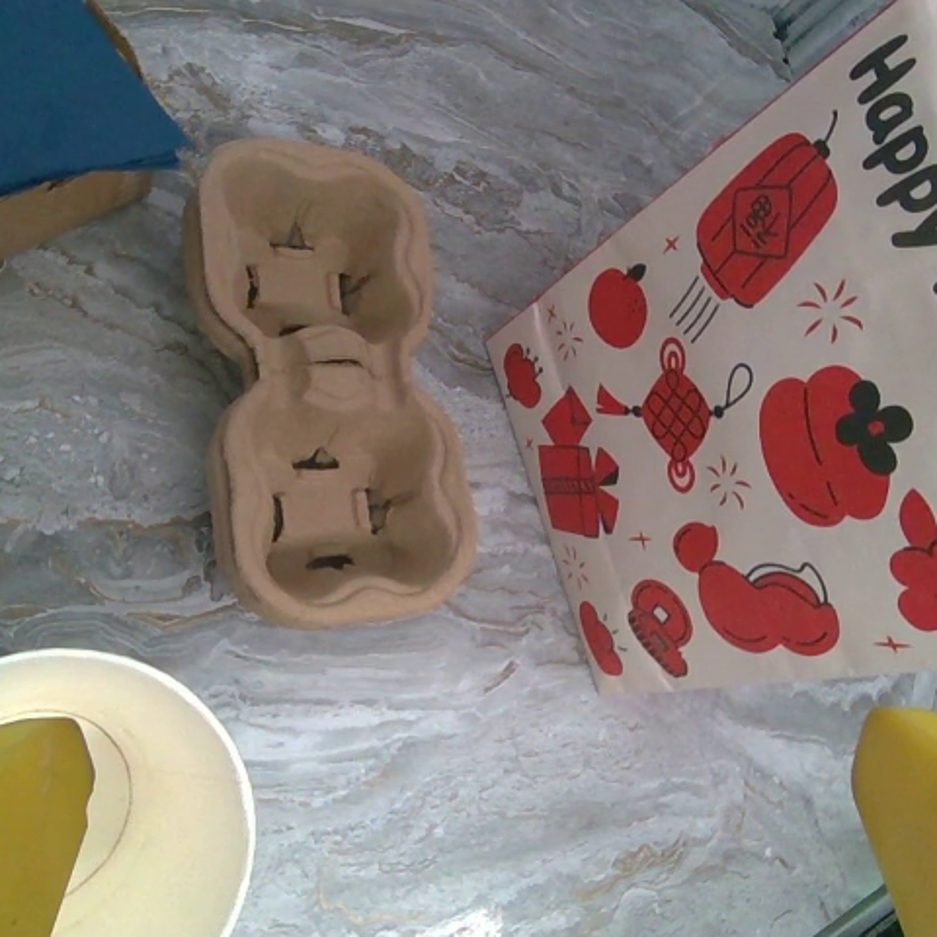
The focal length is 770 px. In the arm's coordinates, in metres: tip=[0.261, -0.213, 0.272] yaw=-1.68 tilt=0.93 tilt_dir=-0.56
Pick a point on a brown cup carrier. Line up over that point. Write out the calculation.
Brown cup carrier: at (344, 526)
Spot straight below the gripper: (237, 755)
Gap right in the picture ~ 0.071 m
Gap up in the picture ~ 0.099 m
Picture right, in the arm's axes = (cos(yaw), sin(yaw)) = (cos(-1.68), sin(-1.68)) = (-0.109, -0.994)
Picture up, in the arm's axes = (-sin(yaw), cos(yaw)) = (0.994, -0.109)
Move = gap right * picture right + gap up * picture up = 0.071 * (-0.109, -0.994) + 0.099 * (0.994, -0.109) = (0.091, -0.081) m
New position = tip + move = (0.261, -0.213) + (0.091, -0.081) = (0.352, -0.294) m
Length of the move = sqrt(0.091**2 + (-0.081)**2) = 0.122 m
Lined up to begin with (within 0.02 m)? 0.122 >= 0.02, so no
